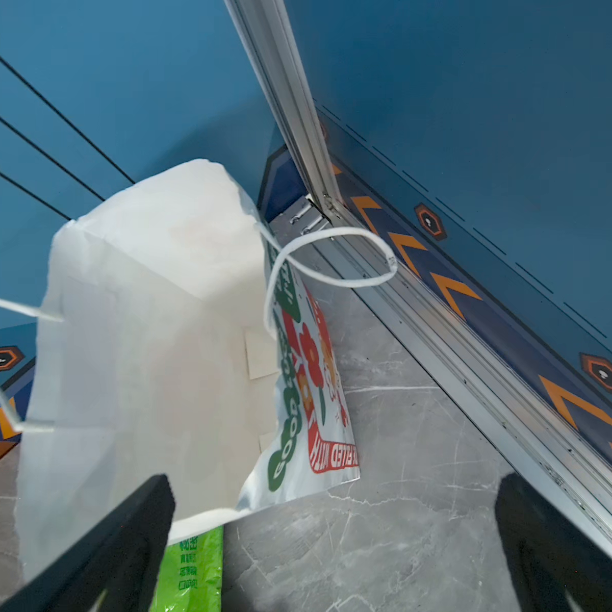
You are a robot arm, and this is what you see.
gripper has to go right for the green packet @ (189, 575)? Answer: No
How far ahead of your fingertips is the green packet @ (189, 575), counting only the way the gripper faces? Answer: Looks like 14.5 cm.
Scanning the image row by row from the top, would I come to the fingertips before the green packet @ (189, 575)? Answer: Yes.
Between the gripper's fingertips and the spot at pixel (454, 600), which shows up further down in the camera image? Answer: In the camera image, the spot at pixel (454, 600) appears further down.
